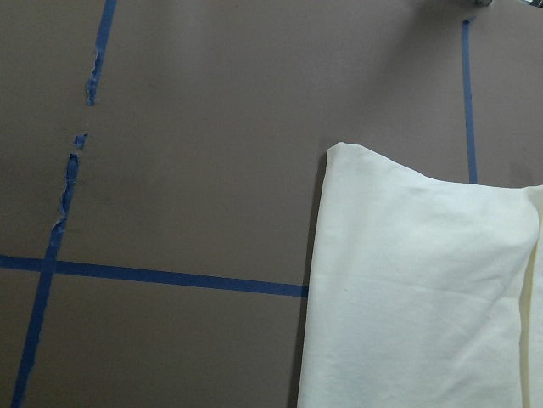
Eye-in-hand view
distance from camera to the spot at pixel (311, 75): 41 cm
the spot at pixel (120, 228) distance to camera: 33 cm
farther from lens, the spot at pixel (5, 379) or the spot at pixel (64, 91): The spot at pixel (64, 91)
